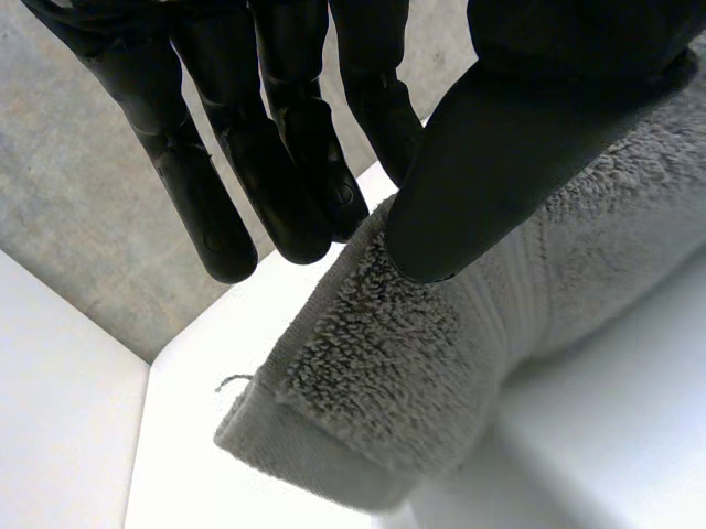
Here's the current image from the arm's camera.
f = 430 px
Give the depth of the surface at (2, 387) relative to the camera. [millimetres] 476 millimetres
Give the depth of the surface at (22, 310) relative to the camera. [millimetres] 597 millimetres
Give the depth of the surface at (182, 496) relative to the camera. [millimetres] 429 millimetres
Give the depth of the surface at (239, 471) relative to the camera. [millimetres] 409 millimetres
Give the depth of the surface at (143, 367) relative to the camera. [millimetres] 742 millimetres
